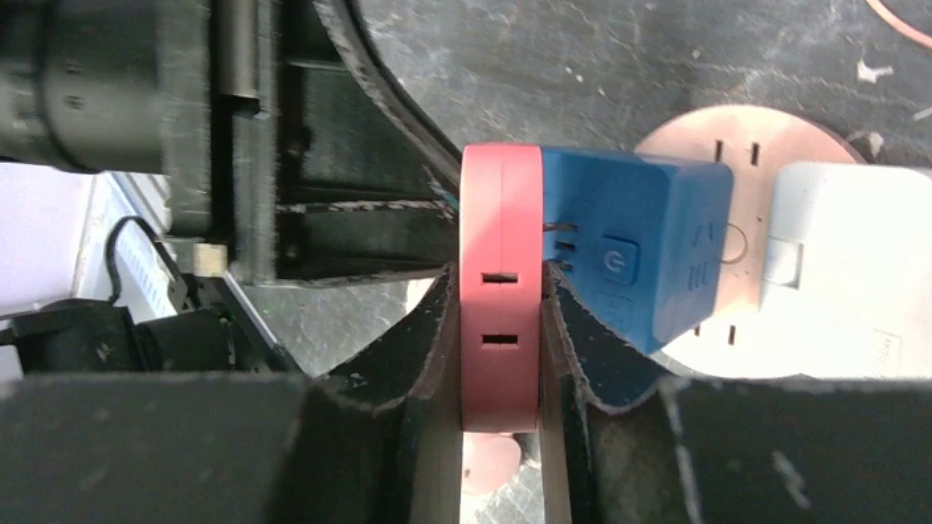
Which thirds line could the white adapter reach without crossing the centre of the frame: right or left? Right.
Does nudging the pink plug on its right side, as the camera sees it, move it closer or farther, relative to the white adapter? Farther.
